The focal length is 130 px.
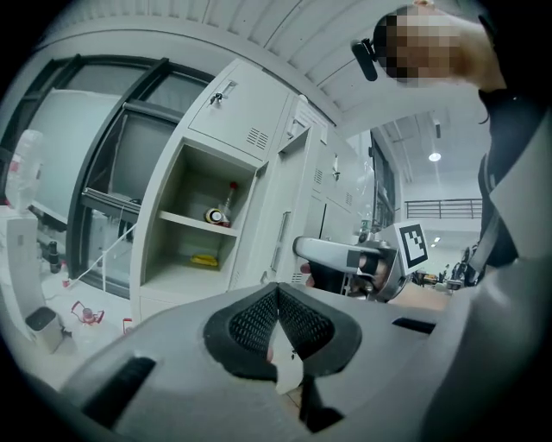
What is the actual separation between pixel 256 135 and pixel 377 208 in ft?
12.040

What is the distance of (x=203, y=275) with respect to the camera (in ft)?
1.501

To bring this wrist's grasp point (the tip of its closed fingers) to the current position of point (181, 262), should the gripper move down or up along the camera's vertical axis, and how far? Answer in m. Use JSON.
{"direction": "down", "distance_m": 0.146}

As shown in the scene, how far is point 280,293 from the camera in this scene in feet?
0.311

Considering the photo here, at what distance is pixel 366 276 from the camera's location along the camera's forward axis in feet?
0.433

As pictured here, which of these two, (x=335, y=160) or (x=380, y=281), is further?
(x=335, y=160)

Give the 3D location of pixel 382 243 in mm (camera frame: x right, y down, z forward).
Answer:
(138, 31, 140)

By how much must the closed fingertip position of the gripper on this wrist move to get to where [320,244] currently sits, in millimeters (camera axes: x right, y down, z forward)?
(44, -23, 37)

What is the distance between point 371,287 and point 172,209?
2.494 feet

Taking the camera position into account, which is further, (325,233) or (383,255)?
(325,233)

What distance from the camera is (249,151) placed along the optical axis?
0.382 meters

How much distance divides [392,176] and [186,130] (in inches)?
260.79

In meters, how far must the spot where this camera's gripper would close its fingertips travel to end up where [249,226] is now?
0.252

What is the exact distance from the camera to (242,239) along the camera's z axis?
360mm

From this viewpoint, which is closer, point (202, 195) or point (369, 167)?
point (202, 195)

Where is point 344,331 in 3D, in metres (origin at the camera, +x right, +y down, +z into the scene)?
(0.032, 0.052, 0.045)

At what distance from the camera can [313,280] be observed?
18.4 cm

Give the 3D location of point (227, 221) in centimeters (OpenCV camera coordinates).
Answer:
(-22.4, 1.2, 57.8)

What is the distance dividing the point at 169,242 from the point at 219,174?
1.419ft

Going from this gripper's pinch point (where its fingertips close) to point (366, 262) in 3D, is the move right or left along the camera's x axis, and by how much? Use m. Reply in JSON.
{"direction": "right", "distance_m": 0.098}

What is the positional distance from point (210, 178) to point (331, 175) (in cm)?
63.1

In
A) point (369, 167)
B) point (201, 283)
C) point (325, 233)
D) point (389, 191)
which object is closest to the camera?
point (201, 283)

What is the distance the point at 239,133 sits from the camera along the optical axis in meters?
0.363

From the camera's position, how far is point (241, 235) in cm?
37.1

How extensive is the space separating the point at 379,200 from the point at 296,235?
155.89 inches

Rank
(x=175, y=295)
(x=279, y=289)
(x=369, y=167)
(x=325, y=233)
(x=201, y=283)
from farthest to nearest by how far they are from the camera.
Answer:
(x=369, y=167)
(x=325, y=233)
(x=201, y=283)
(x=175, y=295)
(x=279, y=289)

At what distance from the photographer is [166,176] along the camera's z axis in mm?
278
